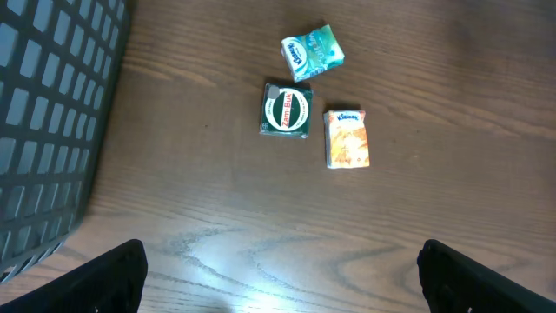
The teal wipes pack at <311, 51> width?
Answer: About 7 cm
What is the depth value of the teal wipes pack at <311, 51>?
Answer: About 36 cm
